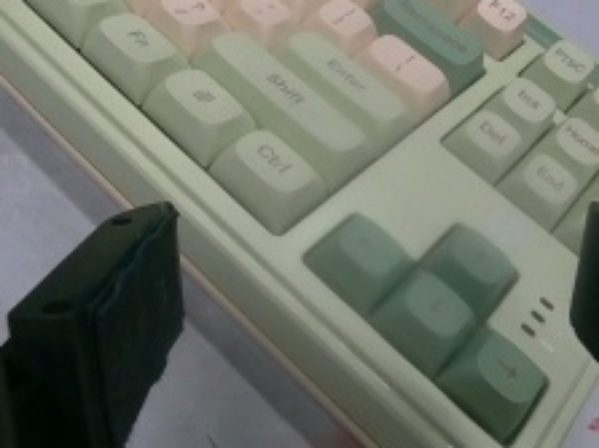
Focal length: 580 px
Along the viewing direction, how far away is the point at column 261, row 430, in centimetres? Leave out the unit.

12.6

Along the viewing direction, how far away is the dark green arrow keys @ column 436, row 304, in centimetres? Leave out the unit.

12.1

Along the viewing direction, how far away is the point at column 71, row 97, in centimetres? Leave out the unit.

14.0

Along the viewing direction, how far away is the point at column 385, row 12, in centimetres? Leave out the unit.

17.3

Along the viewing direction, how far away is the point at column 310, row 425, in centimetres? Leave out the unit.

12.9

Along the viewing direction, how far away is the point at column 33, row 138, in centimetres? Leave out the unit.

15.4

